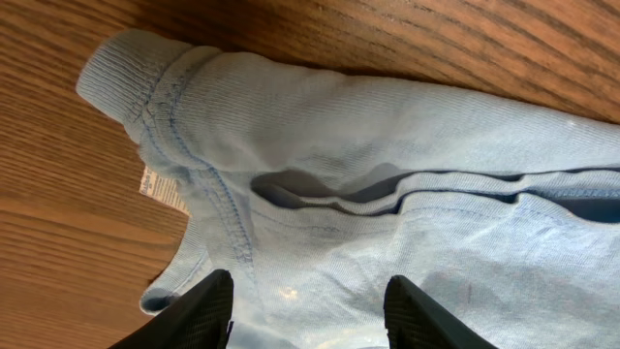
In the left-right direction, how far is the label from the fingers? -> Left 0.069 metres
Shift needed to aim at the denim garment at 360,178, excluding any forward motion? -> Right 0.021 metres, then up 0.016 metres
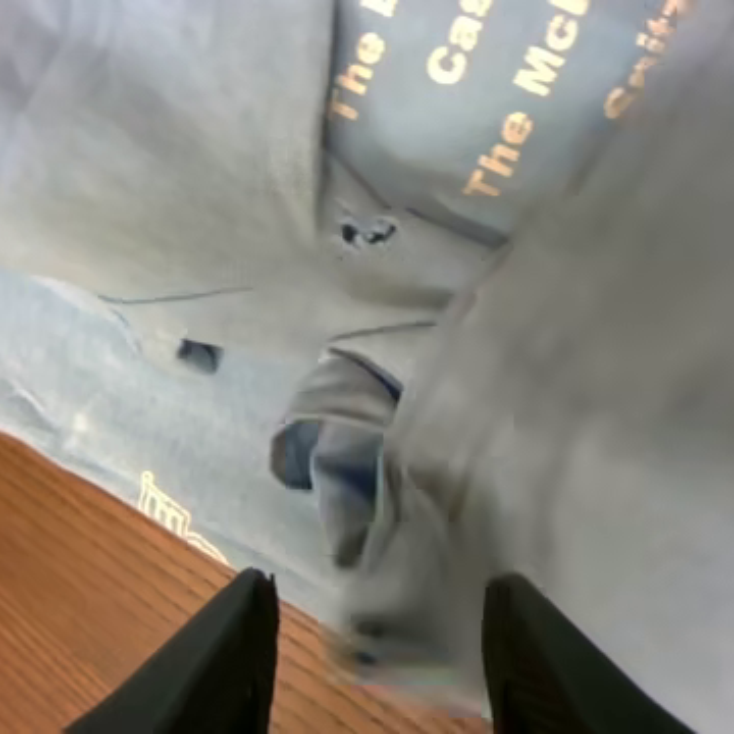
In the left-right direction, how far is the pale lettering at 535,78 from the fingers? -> Right 0.033 metres
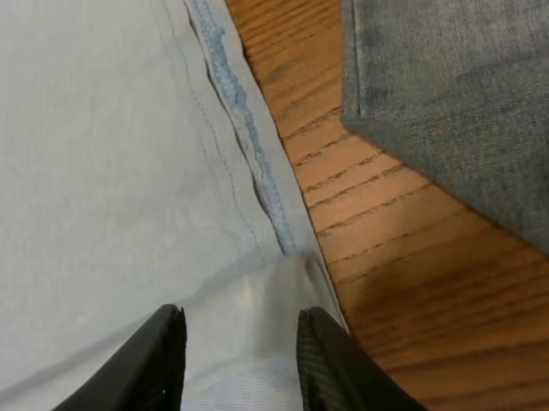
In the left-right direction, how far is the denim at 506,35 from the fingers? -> Right 0.090 metres
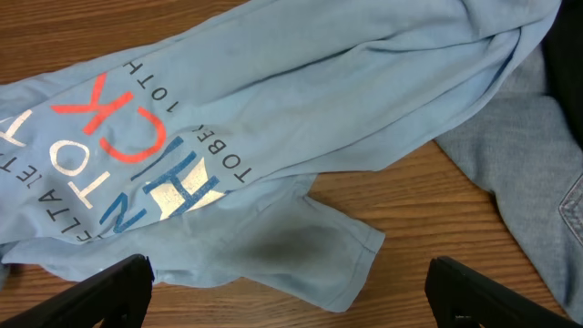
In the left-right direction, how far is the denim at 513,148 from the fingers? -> Right 0.188 metres
